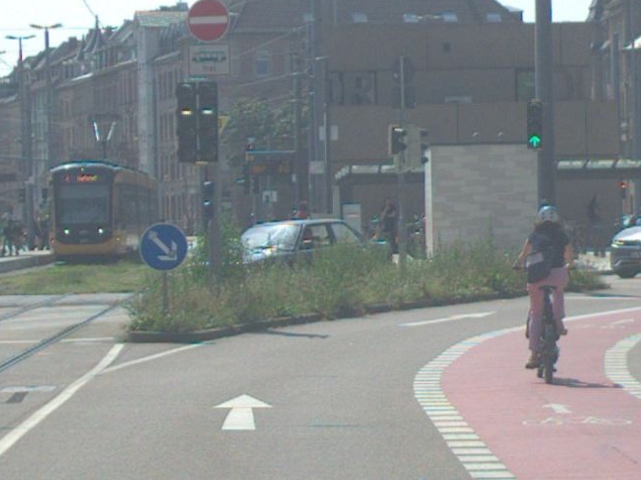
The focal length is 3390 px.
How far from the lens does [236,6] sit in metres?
45.8

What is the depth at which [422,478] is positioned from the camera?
20181 millimetres

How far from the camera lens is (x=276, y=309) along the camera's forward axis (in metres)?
44.2

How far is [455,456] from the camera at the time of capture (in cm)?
2189

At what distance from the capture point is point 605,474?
20.2 meters

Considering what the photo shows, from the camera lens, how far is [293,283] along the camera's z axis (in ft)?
148

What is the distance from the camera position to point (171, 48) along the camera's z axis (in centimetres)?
4582

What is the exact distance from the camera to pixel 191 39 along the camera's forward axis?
1806 inches

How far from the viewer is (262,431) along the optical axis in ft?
80.4

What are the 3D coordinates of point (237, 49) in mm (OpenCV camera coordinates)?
(-1127, -2548, 45837)
